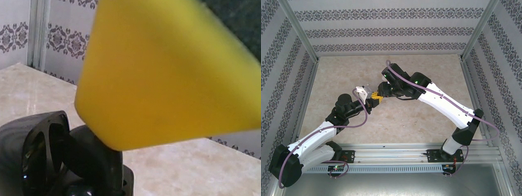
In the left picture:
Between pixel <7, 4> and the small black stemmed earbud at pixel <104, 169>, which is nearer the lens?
small black stemmed earbud at pixel <104, 169>

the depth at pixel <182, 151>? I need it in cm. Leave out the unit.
63.2

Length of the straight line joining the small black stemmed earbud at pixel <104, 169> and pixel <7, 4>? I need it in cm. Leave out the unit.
78.4

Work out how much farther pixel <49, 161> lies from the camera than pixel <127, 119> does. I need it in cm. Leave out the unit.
2.1

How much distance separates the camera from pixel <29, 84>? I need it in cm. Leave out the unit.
75.1

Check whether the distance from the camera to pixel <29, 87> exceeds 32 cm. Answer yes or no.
Yes

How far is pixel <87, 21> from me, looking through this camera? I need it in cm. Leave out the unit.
82.4

